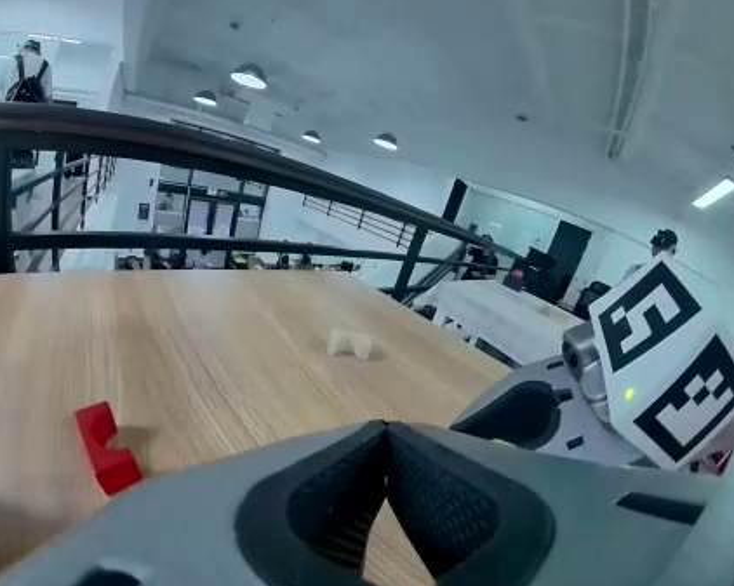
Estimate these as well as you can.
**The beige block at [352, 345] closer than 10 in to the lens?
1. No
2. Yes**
1

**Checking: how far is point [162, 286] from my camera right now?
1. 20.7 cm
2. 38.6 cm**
2

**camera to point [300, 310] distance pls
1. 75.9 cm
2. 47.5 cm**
2

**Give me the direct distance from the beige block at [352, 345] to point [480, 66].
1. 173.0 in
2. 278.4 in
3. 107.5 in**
1

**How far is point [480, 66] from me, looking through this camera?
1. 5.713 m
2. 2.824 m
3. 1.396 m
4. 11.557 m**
2

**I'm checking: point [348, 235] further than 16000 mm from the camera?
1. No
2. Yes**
1

